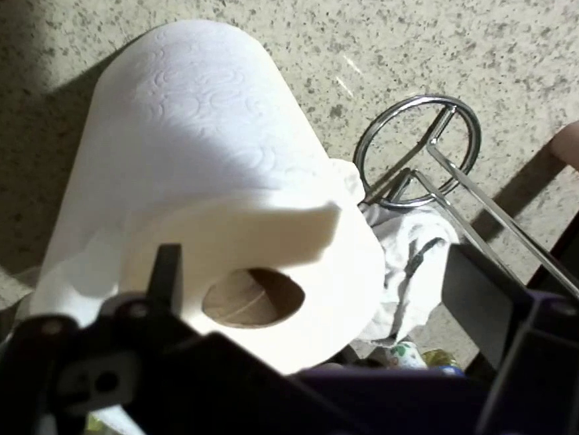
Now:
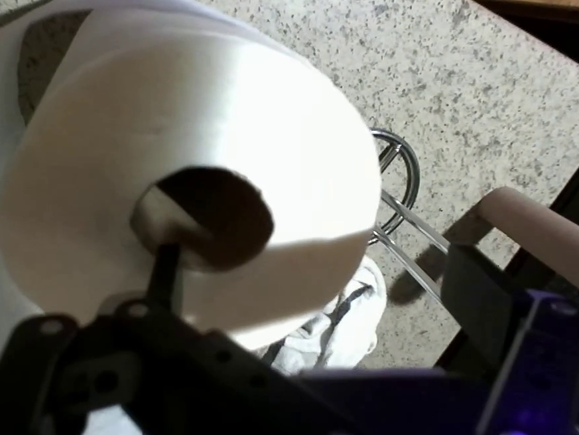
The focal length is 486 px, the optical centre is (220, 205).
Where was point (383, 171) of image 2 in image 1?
[440, 133]
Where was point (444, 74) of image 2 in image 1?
[494, 28]
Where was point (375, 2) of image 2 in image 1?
out of view
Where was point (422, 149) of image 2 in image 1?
[481, 104]
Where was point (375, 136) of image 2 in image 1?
[428, 103]
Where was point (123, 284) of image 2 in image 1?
hidden
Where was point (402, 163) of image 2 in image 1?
[461, 120]
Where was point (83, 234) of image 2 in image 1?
hidden
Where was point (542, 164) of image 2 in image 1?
out of view
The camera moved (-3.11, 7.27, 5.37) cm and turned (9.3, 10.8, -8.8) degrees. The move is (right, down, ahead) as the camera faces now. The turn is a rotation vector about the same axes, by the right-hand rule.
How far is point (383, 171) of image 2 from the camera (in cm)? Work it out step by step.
Match in image 1: (440, 133)
Lens distortion: small
With the camera's turn undone = (440, 133) rotated by (-9.3, -10.8, 8.8) degrees = (338, 240)
Shift in y = 240 − 171 = 69 px
Pixels from centre = 240 − 205 = 35 px
Depth = (focal length × move down − pixels from centre × move ahead) / shift = (486 × 7.27 − 35 × 5.37) / 69 = (3533.22 − 187.95) / 69 = 3345.27 / 69 = 48.5 cm
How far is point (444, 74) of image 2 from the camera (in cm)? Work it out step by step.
Match in image 1: (494, 28)
Lens distortion: small
With the camera's turn undone = (494, 28) rotated by (-9.3, -10.8, 8.8) degrees = (391, 155)
Shift in y = 155 − 74 = 81 px
Pixels from centre = 155 − 205 = -50 px
Depth = (focal length × move down − pixels from centre × move ahead) / shift = (486 × 7.27 − (-50) × 5.37) / 81 = (3533.22 − (-268.5)) / 81 = 3801.72 / 81 = 46.9 cm
